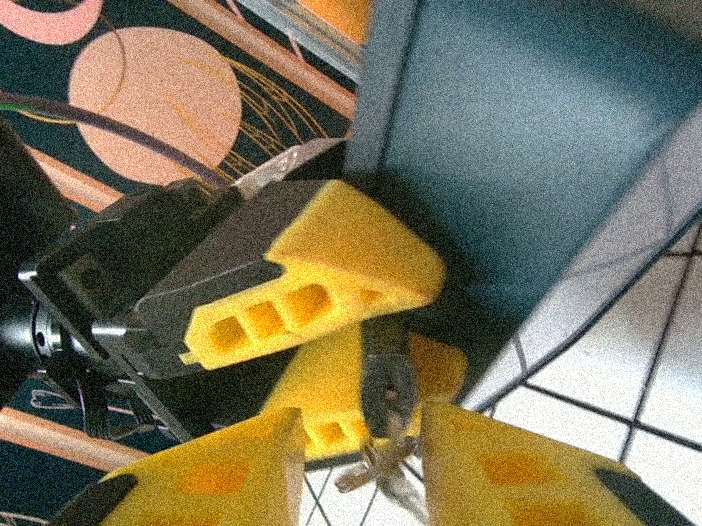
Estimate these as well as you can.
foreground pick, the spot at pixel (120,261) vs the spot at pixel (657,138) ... spot at pixel (657,138)
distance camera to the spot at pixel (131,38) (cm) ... 67
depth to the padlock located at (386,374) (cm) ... 10
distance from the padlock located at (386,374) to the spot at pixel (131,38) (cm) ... 77
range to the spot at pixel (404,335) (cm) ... 10
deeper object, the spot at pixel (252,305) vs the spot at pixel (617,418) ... spot at pixel (617,418)
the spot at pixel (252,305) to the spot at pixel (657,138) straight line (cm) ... 8
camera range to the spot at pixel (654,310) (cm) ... 24
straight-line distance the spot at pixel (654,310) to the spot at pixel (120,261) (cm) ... 27
